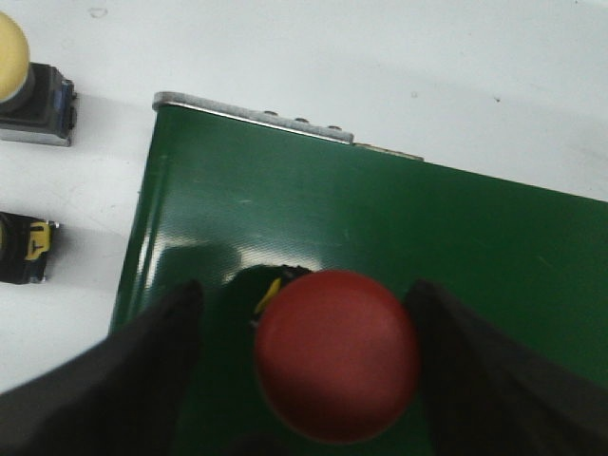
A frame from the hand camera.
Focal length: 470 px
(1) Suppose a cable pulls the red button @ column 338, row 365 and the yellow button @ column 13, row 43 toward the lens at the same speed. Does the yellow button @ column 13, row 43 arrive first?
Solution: No.
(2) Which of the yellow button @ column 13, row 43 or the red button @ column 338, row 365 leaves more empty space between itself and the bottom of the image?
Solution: The yellow button.
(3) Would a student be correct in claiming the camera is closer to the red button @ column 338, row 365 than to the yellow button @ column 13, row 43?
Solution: Yes.
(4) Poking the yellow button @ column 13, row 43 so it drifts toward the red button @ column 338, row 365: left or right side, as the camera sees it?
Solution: Left.
